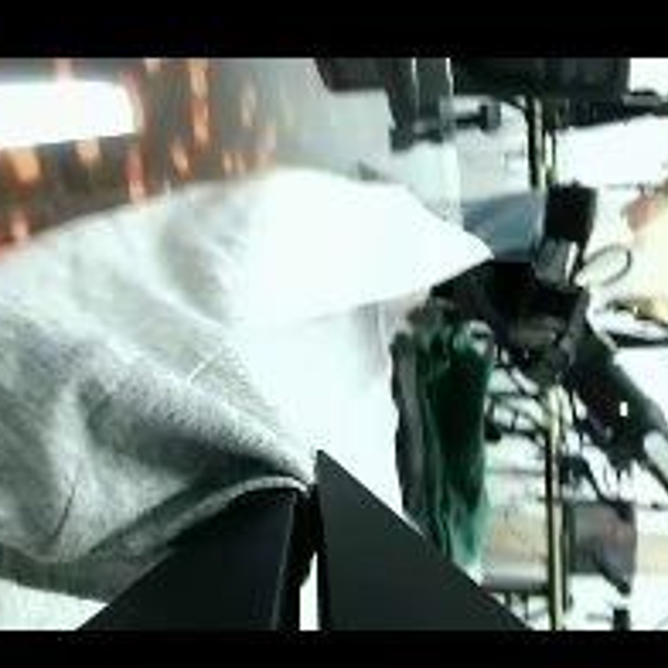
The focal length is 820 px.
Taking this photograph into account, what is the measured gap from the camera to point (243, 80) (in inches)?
17.13

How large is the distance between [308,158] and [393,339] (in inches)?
10.06

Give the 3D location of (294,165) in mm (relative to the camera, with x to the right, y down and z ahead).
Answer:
(-24, -103, 504)

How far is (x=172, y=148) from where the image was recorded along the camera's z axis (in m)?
0.362

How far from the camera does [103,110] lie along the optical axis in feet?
1.029

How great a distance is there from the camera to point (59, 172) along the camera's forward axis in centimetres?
28.8

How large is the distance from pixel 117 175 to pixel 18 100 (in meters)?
0.059

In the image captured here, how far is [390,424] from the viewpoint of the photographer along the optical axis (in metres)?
0.735

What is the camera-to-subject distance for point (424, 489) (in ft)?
2.862

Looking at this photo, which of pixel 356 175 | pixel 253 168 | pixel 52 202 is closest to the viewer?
pixel 52 202

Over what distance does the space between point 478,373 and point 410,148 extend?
245 mm

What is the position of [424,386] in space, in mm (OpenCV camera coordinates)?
(94, 55, 856)

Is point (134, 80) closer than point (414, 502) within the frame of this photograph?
Yes

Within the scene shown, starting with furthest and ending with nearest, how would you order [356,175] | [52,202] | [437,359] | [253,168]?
[437,359]
[356,175]
[253,168]
[52,202]

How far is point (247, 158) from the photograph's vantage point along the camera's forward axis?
43.7cm

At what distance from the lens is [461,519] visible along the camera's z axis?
3.079 feet

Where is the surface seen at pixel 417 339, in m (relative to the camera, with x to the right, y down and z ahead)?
(0.084, 0.005, 0.827)

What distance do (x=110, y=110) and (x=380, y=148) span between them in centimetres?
39.4

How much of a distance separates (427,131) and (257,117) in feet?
1.334

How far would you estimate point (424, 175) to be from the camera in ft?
2.687

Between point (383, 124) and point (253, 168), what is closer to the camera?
point (253, 168)

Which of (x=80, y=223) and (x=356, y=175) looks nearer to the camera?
(x=80, y=223)

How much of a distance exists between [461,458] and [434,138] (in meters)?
0.344
